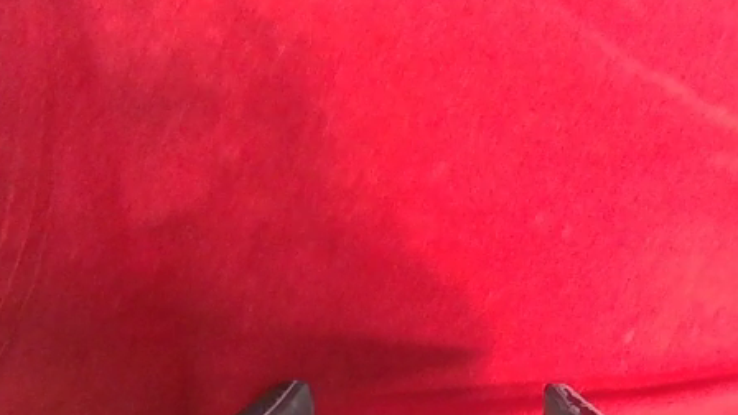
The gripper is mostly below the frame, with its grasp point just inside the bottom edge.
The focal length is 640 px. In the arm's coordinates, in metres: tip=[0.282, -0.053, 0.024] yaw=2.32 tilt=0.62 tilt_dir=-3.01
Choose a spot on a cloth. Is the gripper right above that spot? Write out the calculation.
Cloth: at (429, 153)
Where the gripper would land: (402, 366)
Gap right in the image ≈ 0.007 m
Gap up in the image ≈ 0.053 m
Image right, in the arm's axes = (cos(yaw), sin(yaw)) = (cos(2.32), sin(2.32)) = (-0.681, 0.732)
Image up, in the arm's axes = (-sin(yaw), cos(yaw)) = (-0.732, -0.681)
Move = gap right × image right + gap up × image up = 0.007 × (-0.681, 0.732) + 0.053 × (-0.732, -0.681) = (-0.044, -0.031) m
New position = tip + move = (0.282, -0.053) + (-0.044, -0.031) = (0.238, -0.084) m
Length of the move = √((-0.044)² + (-0.031)²) = 0.054 m
Lined up (within 0.02 m)? 0.054 ≥ 0.02, so no
